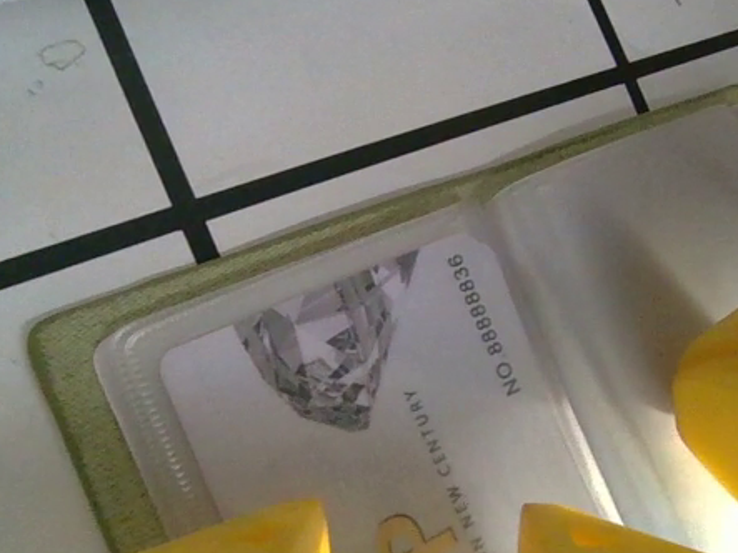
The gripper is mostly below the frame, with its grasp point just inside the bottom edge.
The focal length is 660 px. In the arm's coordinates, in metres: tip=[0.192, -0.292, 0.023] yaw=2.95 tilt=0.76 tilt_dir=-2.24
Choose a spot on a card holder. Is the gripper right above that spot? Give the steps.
Card holder: pixel (612, 225)
Spot straight below the gripper: (394, 526)
Gap right in the picture ≈ 0.048 m
Gap up in the picture ≈ 0.055 m
Picture right, in the arm's axes = (cos(yaw), sin(yaw)) = (cos(2.95), sin(2.95)) = (-0.982, 0.190)
Picture up, in the arm's axes = (-sin(yaw), cos(yaw)) = (-0.190, -0.982)
Move = gap right * picture right + gap up * picture up = 0.048 * (-0.982, 0.190) + 0.055 * (-0.190, -0.982) = (-0.058, -0.045) m
Target = tip + move = (0.192, -0.292) + (-0.058, -0.045) = (0.134, -0.337) m
Distance to move = sqrt((-0.058)^2 + (-0.045)^2) = 0.073 m
Lined up (within 0.02 m)? 0.073 >= 0.02, so no
